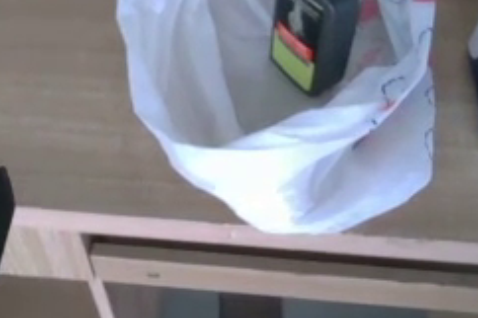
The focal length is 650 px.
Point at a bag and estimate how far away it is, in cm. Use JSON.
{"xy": [311, 162], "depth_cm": 41.8}
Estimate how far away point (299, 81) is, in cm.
53.3
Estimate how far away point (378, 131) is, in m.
0.48
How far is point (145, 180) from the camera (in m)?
0.49
